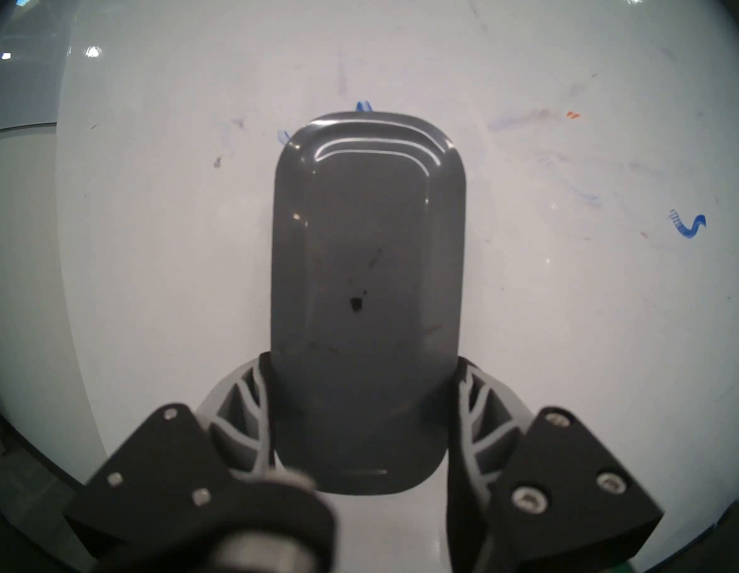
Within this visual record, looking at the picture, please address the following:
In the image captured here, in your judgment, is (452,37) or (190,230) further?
(190,230)

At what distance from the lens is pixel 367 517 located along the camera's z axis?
0.569ft

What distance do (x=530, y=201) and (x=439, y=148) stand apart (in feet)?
0.149

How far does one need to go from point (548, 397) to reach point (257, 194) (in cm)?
15.7

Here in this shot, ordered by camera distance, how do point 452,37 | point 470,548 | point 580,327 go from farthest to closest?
1. point 580,327
2. point 452,37
3. point 470,548

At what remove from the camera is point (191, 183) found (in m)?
0.122

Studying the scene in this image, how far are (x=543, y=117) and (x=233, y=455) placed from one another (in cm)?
14.3

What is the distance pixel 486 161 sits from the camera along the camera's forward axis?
0.351 feet

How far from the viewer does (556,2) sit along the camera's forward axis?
8.4 centimetres

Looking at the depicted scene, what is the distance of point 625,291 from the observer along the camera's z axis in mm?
115

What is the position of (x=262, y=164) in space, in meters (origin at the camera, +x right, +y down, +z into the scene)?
(-0.043, -0.048, 0.116)

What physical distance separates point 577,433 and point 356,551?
0.197m

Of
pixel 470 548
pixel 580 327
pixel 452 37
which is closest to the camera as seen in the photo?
pixel 470 548

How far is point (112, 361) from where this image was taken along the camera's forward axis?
16.2 centimetres

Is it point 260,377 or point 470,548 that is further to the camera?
point 260,377

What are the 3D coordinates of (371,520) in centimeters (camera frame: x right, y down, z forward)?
(0.2, 14.4, 17.4)

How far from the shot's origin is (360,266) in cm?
9.3

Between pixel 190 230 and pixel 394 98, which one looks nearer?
pixel 394 98

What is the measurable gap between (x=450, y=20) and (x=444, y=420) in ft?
0.451

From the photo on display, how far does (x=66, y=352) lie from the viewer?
6.49 inches

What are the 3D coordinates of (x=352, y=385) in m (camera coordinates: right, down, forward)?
(-0.005, 0.032, 0.098)

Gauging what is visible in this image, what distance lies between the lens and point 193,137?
11.6cm

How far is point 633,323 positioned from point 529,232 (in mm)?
65
